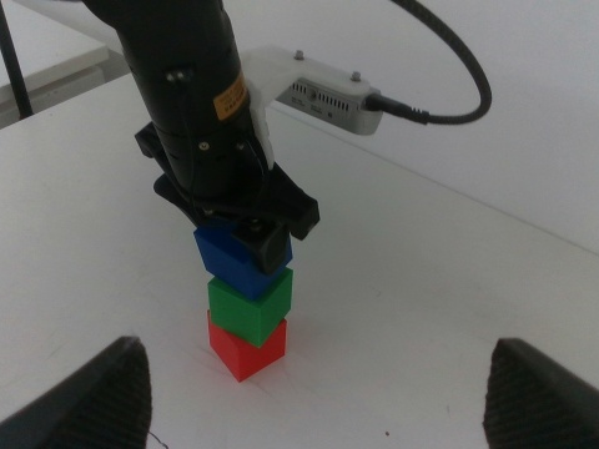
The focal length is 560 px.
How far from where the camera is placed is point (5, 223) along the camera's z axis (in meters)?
0.621

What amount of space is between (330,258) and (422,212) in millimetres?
137

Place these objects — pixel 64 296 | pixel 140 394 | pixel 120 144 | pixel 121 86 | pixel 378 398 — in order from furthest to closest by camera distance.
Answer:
pixel 121 86, pixel 120 144, pixel 64 296, pixel 378 398, pixel 140 394

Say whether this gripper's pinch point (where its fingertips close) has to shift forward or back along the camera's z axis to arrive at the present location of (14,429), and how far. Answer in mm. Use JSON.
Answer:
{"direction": "back", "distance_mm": 41}

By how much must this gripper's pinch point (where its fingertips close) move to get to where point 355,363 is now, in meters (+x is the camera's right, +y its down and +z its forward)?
(0.046, 0.095, 0.396)

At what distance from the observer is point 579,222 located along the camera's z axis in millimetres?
637

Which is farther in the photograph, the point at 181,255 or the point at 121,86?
the point at 121,86

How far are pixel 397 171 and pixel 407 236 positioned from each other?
0.119 meters

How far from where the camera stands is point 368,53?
0.683 m

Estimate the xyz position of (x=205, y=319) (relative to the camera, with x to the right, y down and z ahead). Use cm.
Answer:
(-9.0, 9.1, 54.0)

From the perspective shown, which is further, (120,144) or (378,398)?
(120,144)

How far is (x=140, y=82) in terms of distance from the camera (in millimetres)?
271

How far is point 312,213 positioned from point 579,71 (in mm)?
374

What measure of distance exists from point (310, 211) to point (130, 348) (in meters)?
0.227

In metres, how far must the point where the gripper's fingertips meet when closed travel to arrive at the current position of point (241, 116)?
0.205

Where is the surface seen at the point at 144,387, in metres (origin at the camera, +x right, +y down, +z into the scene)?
(-0.031, 0.032, 0.111)

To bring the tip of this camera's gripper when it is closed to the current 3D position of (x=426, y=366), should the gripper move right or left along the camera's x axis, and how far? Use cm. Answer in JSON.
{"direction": "right", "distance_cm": 11.1}

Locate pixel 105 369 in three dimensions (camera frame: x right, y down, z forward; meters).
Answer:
(-0.033, 0.025, 0.096)

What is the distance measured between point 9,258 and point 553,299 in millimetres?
562

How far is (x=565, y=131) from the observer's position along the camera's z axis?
23.20 inches

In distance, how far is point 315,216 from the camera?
1.088ft

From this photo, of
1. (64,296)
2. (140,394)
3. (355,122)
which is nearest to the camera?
(140,394)

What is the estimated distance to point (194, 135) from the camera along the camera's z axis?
29.1 centimetres

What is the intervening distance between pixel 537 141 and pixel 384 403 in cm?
32.9

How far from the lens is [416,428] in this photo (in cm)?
47.2

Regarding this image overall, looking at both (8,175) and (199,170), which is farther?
(8,175)

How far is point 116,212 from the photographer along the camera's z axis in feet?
2.110
